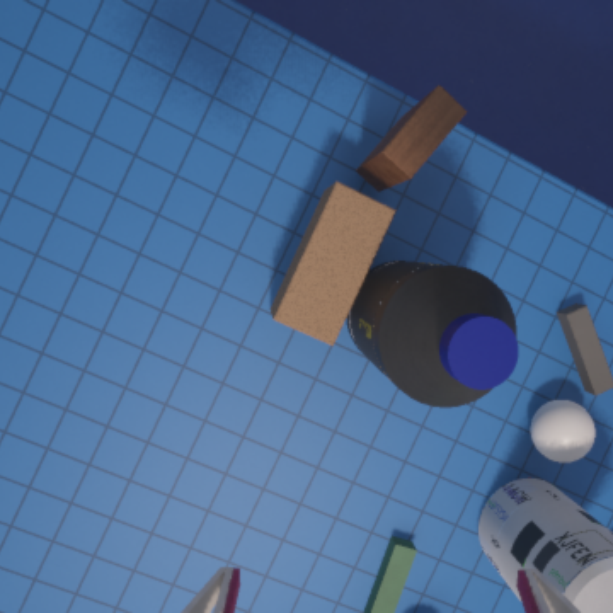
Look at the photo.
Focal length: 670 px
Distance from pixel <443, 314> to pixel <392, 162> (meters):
0.09
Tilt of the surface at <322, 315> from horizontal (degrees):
0
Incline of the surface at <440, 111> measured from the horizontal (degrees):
0
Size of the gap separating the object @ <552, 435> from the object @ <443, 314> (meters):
0.07
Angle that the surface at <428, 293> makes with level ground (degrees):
56
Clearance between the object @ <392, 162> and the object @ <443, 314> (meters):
0.04
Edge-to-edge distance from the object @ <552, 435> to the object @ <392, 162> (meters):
0.17
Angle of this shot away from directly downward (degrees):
7
